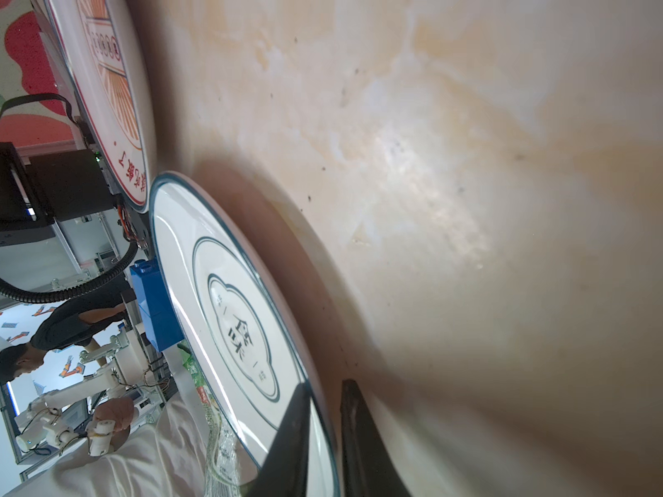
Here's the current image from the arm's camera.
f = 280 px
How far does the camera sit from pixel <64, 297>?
About 0.284 meters from the camera.
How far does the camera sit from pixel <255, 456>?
About 0.064 meters from the camera.
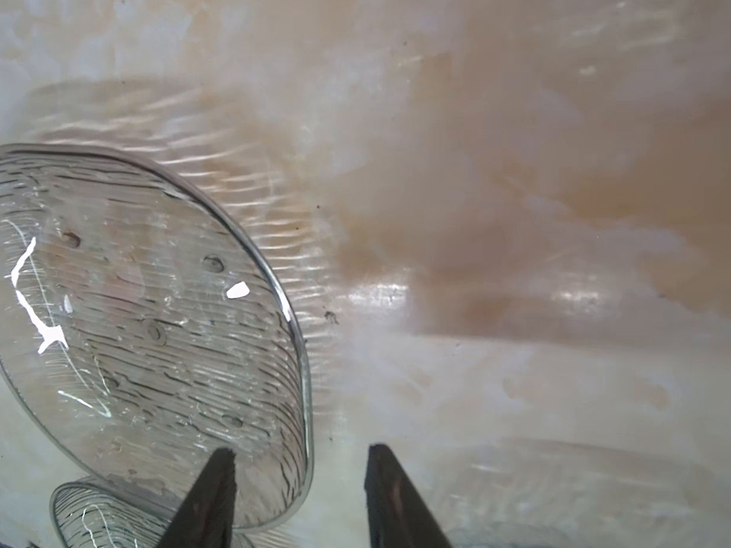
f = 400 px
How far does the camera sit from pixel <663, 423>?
About 0.117 meters from the camera.
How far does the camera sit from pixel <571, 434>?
About 0.124 meters from the camera.
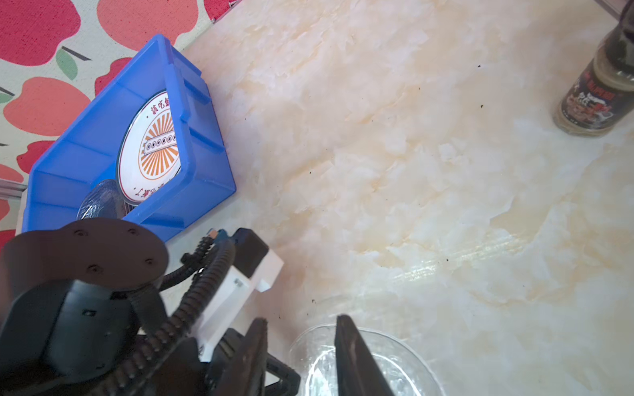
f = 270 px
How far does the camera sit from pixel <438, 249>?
About 0.254 meters from the camera.
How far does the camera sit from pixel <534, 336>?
About 0.219 meters from the camera.
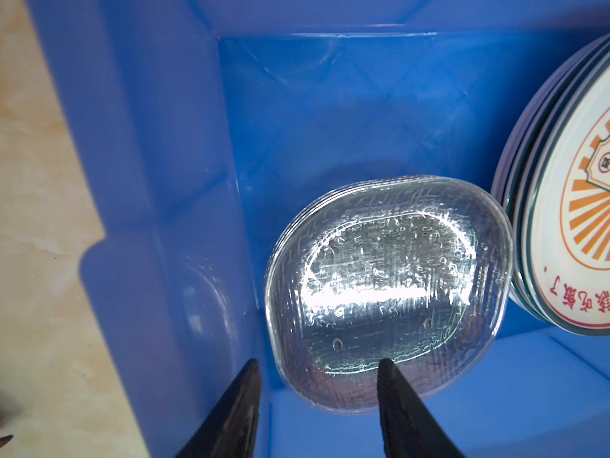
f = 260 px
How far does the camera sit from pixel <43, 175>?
About 0.144 meters from the camera.
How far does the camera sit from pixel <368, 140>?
About 0.154 meters from the camera.
